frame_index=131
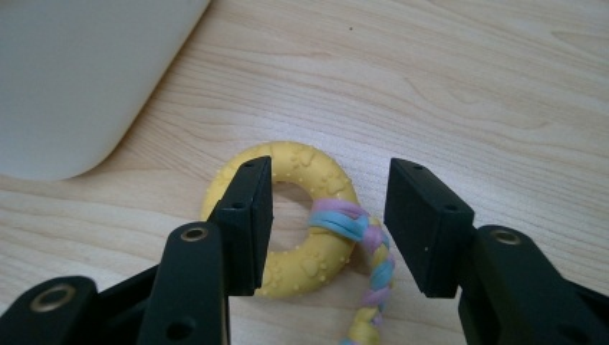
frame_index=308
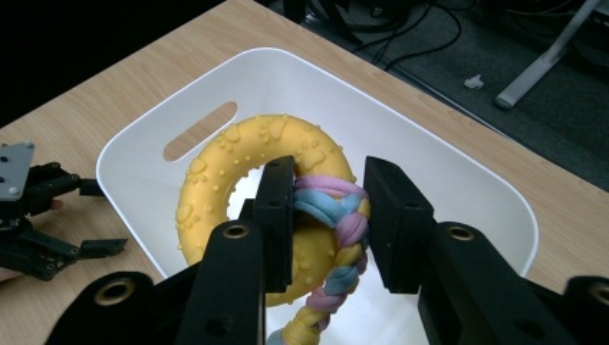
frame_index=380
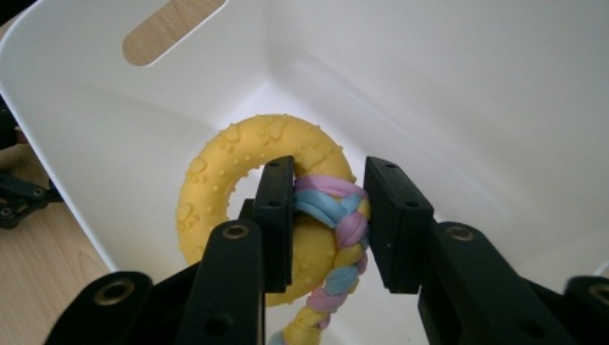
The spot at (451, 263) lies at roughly 62 millimetres from the camera.
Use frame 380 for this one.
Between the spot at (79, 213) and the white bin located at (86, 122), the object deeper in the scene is the white bin located at (86, 122).
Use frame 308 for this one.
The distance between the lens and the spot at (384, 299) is 297 millimetres.
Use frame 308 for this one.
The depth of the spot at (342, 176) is 97 millimetres.
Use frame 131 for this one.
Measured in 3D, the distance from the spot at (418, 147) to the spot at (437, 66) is 52 millimetres.
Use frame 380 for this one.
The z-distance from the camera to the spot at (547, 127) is 164 millimetres.
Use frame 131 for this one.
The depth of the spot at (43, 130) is 119 millimetres.
